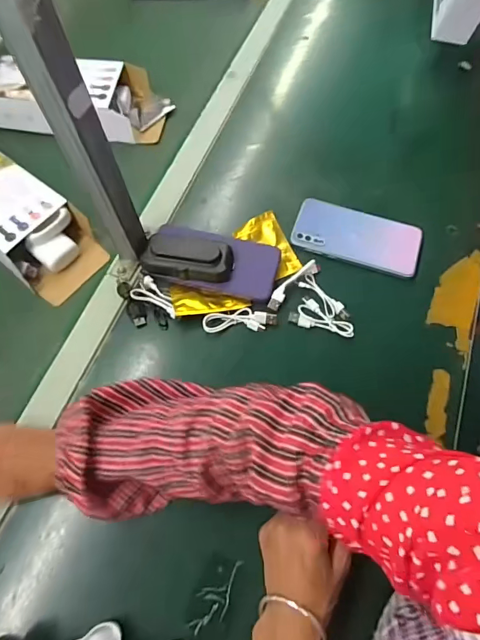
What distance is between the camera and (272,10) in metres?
0.712

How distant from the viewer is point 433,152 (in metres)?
0.700

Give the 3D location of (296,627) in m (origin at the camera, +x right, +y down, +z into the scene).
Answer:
(0.046, 0.248, 0.325)

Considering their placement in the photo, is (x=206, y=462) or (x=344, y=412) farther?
(x=206, y=462)

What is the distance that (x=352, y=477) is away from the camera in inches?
9.48

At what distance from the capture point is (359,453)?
248 millimetres

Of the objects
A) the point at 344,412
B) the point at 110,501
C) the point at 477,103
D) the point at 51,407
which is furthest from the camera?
the point at 477,103

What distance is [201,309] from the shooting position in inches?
18.60

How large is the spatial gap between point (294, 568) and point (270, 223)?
37.9cm

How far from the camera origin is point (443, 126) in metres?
0.683

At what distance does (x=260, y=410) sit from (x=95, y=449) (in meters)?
0.160

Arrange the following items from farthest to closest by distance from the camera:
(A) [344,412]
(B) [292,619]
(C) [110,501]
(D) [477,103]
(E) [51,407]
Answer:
(D) [477,103], (E) [51,407], (C) [110,501], (B) [292,619], (A) [344,412]

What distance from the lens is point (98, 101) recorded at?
559 mm

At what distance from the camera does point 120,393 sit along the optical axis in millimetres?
400

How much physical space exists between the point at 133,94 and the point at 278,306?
426mm

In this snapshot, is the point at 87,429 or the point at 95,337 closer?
the point at 87,429

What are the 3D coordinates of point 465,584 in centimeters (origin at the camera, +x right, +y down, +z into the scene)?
(9.2, 10.8, 16.5)

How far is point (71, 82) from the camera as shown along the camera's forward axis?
30.5cm

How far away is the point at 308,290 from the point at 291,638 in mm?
336

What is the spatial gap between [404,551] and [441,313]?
13.49 inches

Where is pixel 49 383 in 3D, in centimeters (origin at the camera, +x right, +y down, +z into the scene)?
(-21.4, 7.1, 45.2)

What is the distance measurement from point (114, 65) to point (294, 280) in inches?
16.63

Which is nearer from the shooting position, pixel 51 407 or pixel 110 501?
pixel 110 501
